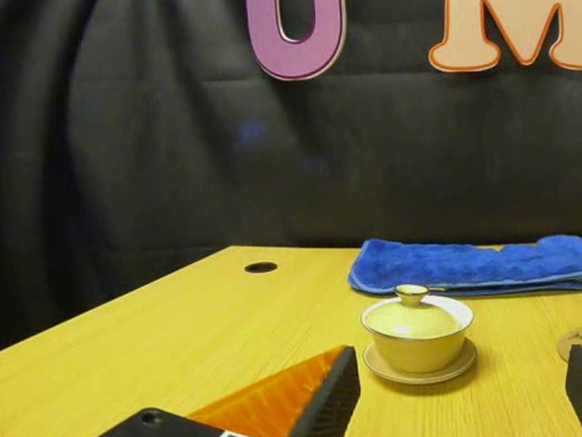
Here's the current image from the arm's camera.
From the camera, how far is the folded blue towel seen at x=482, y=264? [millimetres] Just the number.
424
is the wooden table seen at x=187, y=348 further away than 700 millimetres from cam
No.
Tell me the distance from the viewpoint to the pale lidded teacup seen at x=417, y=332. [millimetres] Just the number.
249
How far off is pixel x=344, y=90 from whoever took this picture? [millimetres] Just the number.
622
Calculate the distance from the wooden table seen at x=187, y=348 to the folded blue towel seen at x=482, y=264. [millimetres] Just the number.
346
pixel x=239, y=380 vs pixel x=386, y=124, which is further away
pixel x=386, y=124
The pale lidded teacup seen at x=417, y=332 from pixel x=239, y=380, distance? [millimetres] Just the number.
161
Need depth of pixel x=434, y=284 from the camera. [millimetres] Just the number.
407
